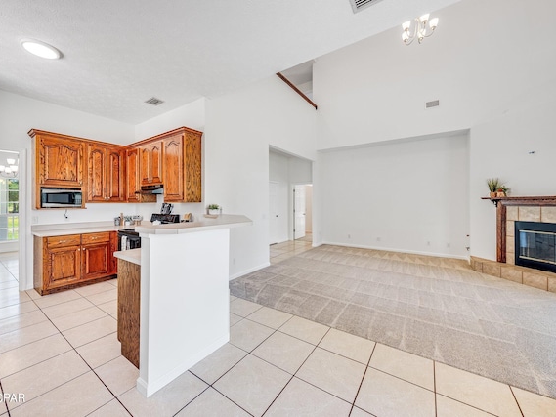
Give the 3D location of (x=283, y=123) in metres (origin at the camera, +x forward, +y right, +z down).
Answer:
(5.35, 0.12, -2.01)

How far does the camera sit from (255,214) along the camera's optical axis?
176 inches

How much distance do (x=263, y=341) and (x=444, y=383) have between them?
147 centimetres

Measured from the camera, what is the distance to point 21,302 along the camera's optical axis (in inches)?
115

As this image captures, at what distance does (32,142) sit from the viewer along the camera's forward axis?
3375 mm

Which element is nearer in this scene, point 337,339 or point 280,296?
point 337,339

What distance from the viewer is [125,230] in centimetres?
370

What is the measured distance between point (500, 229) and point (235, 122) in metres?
5.39

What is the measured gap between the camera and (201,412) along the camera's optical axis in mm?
1442

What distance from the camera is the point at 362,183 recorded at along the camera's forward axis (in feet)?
22.6

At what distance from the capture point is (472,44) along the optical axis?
4.98 meters

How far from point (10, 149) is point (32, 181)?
20.7 inches

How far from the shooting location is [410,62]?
5660 millimetres

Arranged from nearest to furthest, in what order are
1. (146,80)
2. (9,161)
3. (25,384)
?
(25,384) → (146,80) → (9,161)

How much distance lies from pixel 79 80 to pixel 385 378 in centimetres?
476

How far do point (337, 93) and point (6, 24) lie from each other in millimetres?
6527

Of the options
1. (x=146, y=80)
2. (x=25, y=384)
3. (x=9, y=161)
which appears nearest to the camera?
(x=25, y=384)

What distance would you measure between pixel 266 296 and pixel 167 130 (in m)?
3.34

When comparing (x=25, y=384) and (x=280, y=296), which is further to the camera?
(x=280, y=296)

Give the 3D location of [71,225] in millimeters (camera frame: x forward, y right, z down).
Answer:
(3848, -3695, 298)

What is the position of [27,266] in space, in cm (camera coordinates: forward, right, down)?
(335, -395, 91)

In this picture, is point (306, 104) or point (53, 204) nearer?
point (53, 204)

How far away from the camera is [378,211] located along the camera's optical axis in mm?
6663
